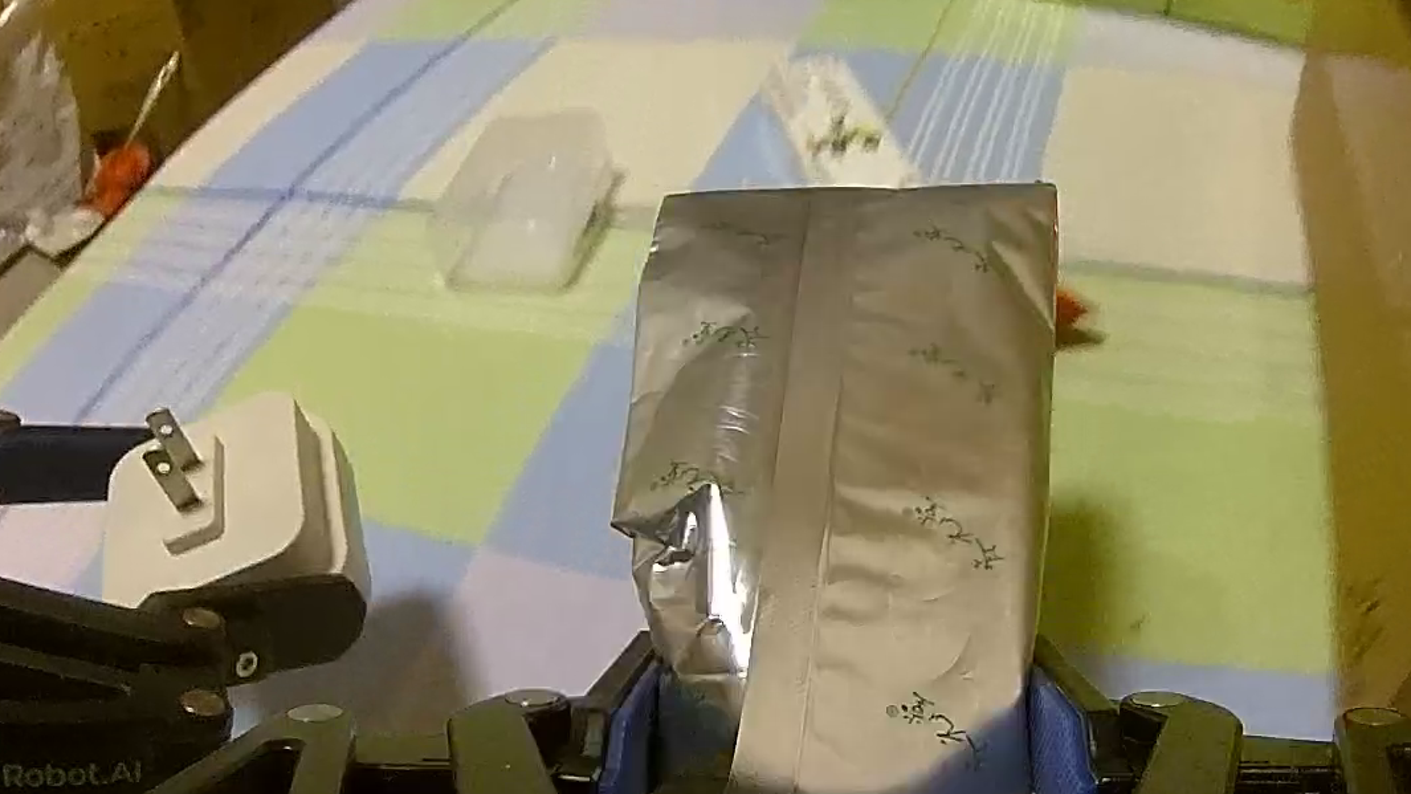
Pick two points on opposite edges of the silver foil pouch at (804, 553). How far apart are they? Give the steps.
Actual span ≈ 5.5 cm
Edge pixels: (631, 548), (1040, 560)
Span in pixels = √((1040 − 631)² + (560 − 548)²) = 409 px
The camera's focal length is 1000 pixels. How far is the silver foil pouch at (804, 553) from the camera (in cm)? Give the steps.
Depth = focal length × actual span / span in pixels = 1000 × 5.5 / 409 = 13.4 cm
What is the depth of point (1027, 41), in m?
0.498
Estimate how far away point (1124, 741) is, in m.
0.097
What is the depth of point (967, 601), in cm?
12.6
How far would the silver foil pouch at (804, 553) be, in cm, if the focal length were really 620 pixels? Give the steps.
Depth = focal length × actual span / span in pixels = 620 × 5.5 / 409 = 8.3 cm
